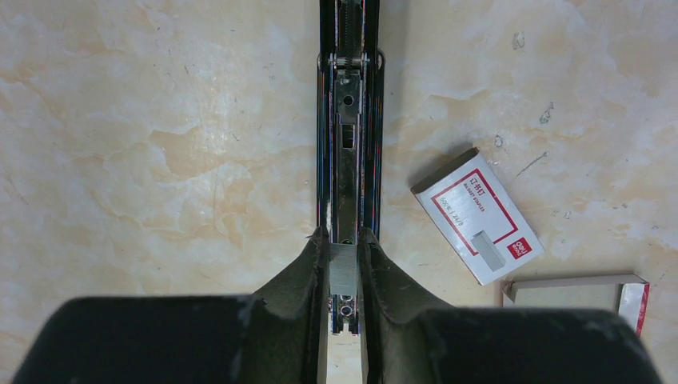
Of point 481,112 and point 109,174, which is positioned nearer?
point 481,112

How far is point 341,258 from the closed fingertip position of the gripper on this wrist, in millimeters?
17

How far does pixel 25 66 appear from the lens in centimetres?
18.1

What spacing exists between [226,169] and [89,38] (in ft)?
0.31

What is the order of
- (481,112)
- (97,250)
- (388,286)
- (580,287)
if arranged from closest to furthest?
(388,286), (481,112), (580,287), (97,250)

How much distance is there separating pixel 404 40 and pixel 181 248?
0.573 ft

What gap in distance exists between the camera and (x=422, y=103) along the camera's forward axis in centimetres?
17.1

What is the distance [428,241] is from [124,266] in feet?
0.63

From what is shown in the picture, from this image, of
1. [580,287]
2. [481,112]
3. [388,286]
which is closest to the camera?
[388,286]

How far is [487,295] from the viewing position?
206 mm

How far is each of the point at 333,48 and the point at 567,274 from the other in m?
0.18

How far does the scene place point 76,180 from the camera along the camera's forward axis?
0.20 meters

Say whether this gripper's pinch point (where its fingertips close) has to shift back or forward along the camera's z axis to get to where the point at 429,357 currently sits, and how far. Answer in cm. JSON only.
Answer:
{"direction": "back", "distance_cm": 11.3}

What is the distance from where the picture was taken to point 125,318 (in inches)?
1.29

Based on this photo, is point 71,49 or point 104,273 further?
point 104,273

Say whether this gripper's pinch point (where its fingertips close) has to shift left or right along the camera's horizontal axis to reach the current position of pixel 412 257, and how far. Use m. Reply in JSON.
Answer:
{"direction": "right", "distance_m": 0.039}

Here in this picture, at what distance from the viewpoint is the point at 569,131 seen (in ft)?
0.56

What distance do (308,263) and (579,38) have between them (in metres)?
0.16

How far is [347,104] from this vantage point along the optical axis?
5.75 inches

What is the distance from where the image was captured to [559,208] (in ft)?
0.60

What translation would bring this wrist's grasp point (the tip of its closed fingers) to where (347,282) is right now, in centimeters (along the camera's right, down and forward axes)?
(0.1, 2.4, 1.5)

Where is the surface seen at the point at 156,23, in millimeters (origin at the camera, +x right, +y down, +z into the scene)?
(-93, -83, 168)

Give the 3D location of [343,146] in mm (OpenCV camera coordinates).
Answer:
(0, -20, 151)

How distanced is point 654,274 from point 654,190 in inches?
2.06

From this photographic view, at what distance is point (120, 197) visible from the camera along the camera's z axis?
0.20m

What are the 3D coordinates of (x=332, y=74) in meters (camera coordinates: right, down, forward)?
(-0.005, -0.049, 0.143)
